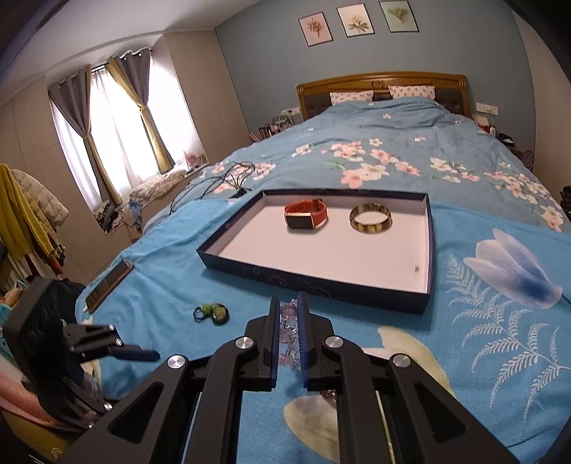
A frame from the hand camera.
What's the distance from my viewpoint to the surface at (105, 284)?
a: 0.4 metres
b: 0.2 metres

a

How far back from the lens is the surface at (208, 286)? Round it.

0.3 metres

For this image, is the camera closer to the surface at (454, 202) or not, when compared with the surface at (139, 233)?
a: Yes
b: No

a

depth of the surface at (282, 70) relative to the surface at (116, 232), how much more
a: 0.2 metres
b: 0.1 metres
c: 0.3 metres

c

